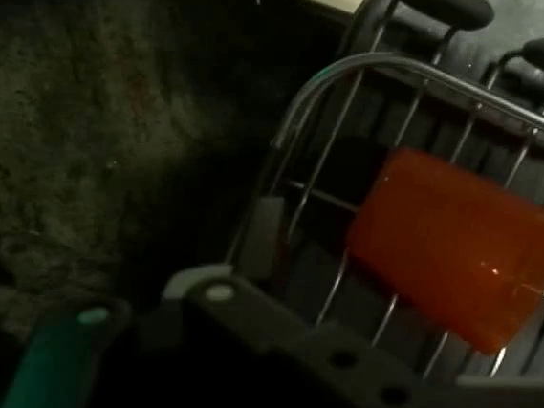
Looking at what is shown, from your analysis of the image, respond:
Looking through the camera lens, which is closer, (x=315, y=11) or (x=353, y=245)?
(x=353, y=245)

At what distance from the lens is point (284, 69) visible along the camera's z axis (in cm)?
40.5

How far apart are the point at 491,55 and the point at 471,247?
114mm

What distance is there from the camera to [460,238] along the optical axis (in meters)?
0.306

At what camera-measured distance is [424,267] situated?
314 mm

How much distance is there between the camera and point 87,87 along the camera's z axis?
0.430 m

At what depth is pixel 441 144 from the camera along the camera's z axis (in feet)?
1.206

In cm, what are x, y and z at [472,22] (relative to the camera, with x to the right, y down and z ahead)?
(10.1, -9.2, 34.0)

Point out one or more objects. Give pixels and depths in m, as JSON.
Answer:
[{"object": "orange cup", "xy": [458, 240], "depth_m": 0.306}, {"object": "dark table", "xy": [126, 102], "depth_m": 0.429}]

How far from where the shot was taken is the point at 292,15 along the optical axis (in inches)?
15.59

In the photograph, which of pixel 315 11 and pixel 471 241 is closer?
pixel 471 241

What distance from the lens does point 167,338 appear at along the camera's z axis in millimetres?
116

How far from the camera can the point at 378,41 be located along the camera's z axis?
1.180ft

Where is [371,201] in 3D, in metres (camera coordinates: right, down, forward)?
(0.046, -0.001, 0.323)

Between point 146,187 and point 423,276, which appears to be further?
point 146,187

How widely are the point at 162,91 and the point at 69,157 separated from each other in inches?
2.89

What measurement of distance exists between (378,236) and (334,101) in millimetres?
87

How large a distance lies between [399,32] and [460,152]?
7.1 cm
